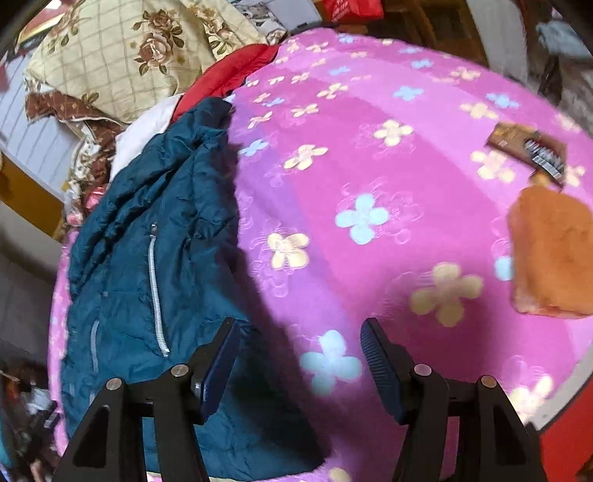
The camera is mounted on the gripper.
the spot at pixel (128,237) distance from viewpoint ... 11 inches
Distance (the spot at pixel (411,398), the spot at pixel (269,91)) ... 20 inches
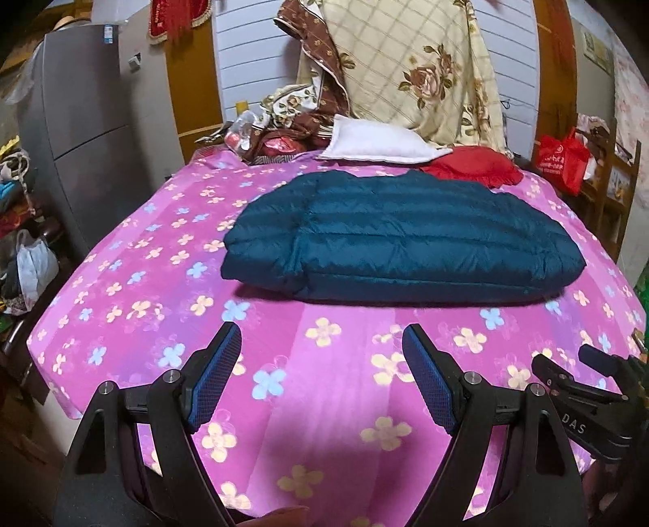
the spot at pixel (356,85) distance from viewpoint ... 34 inches
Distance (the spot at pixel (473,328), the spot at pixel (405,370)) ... 4 inches
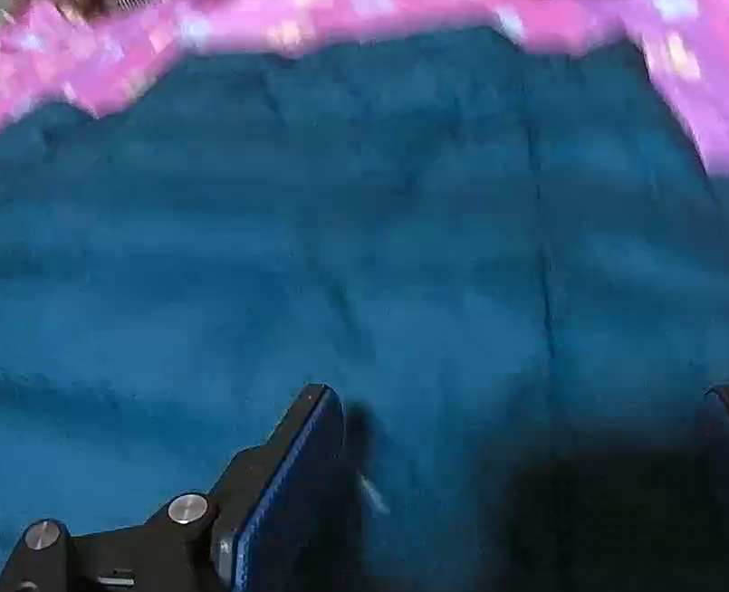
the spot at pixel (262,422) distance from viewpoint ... 6 inches
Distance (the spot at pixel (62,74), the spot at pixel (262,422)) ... 26 inches
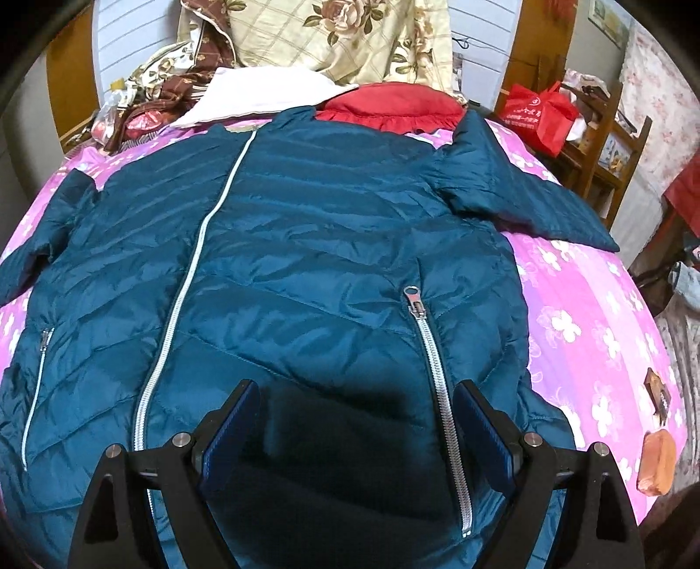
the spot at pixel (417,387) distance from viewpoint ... 6 inches
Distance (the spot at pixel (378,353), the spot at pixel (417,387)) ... 1 inch
